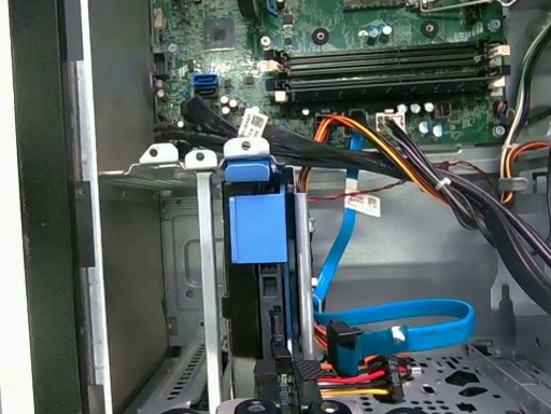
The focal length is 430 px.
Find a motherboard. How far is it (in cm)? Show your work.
Location: (297, 37)
Endpoints: (153, 48), (508, 48)
Size in the image = 508 - 153 = 355 px
Physical size ≈ 24.1 cm
Distance = focal length · physical size / size in the image = 430 · 24.1 / 355 = 29.2 cm
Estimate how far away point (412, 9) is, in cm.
29.5
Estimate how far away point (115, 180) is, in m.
0.187
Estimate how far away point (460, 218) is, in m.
0.245
